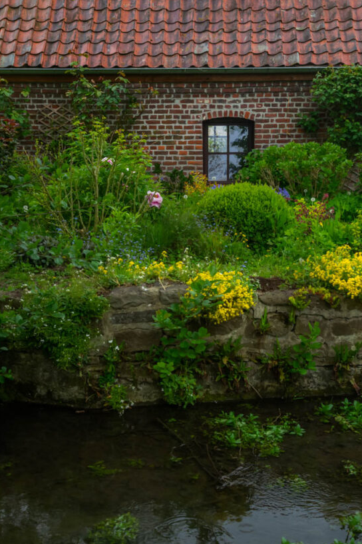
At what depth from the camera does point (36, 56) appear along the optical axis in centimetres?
1022

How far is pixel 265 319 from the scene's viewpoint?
546 cm

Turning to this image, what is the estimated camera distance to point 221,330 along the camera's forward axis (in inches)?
214

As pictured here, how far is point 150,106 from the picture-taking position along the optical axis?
34.7 ft

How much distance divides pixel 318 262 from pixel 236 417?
1.88m

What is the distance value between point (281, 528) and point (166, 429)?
157cm

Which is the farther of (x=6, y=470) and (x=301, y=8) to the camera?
(x=301, y=8)

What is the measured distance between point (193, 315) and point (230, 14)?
7.42 m

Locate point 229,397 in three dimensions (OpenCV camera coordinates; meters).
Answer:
(0.45, 1.16, 5.44)

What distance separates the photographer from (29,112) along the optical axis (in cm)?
1070

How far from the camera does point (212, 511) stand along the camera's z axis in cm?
370

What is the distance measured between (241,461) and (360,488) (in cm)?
85

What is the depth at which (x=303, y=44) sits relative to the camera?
33.4ft

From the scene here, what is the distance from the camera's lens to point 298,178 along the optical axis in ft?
29.1

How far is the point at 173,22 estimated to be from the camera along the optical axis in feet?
34.7

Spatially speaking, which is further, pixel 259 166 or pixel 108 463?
pixel 259 166

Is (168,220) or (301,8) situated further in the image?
(301,8)

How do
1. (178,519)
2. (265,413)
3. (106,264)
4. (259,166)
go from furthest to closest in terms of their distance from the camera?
1. (259,166)
2. (106,264)
3. (265,413)
4. (178,519)

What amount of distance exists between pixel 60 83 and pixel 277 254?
585 cm

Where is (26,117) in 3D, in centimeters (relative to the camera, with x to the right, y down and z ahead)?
(-274, -274, 1065)

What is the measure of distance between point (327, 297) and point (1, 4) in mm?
8754

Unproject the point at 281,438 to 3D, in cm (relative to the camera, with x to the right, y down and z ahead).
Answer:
(79, 131, 466)

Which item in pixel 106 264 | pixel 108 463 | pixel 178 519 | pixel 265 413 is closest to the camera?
pixel 178 519
